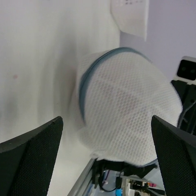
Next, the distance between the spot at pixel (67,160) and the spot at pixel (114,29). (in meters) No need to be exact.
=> 0.45 meters
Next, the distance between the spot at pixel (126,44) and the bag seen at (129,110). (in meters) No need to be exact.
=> 0.58 meters
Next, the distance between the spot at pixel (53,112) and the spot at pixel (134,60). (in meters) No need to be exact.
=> 0.13 meters
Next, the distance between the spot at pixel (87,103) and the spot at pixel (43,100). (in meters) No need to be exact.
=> 0.05 meters
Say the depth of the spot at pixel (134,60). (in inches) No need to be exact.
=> 8 inches
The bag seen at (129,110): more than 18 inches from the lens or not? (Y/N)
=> N
